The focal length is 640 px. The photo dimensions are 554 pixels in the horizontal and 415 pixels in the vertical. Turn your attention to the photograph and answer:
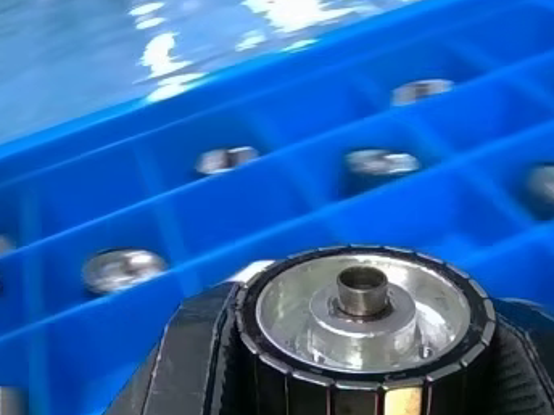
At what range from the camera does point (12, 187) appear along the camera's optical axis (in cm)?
28.1

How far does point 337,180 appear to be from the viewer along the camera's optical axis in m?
0.270

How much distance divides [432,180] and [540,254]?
2.08 inches

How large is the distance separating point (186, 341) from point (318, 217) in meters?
0.154

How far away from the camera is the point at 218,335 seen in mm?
79

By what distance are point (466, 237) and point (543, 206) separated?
0.096 feet

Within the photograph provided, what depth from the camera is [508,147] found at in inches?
9.57

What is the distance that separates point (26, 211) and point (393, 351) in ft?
0.792

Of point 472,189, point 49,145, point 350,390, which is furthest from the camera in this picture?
point 49,145

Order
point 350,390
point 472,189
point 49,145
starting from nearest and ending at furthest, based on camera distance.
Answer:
point 350,390 → point 472,189 → point 49,145

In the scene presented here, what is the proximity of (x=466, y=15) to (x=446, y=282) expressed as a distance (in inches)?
10.33

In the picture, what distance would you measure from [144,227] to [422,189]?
0.109 m

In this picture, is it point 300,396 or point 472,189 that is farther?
point 472,189

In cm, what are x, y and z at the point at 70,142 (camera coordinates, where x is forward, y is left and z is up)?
(28.2, 9.2, 2.8)

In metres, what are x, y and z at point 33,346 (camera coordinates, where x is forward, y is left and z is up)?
(0.205, 0.080, -0.046)

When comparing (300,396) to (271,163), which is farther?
(271,163)

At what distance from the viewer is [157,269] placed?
239 mm

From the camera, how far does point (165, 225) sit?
249 mm

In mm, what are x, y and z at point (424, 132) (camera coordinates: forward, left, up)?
(263, -61, 30)

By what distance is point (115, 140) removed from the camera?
0.288 m

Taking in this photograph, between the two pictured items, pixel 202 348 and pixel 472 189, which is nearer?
pixel 202 348

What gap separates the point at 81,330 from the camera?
211 millimetres

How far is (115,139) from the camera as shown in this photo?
28.8 cm
